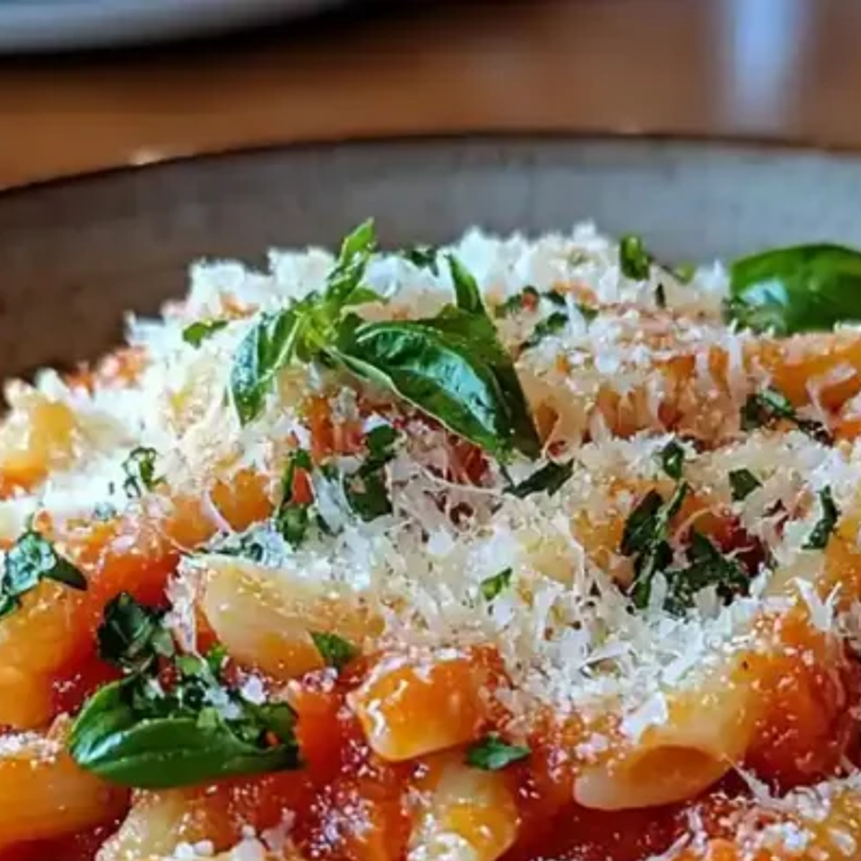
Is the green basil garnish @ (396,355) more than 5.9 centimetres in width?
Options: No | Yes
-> No
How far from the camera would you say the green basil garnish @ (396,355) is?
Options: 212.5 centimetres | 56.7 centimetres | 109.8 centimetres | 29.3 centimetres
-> 29.3 centimetres
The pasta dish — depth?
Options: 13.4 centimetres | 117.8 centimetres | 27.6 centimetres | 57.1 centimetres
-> 27.6 centimetres
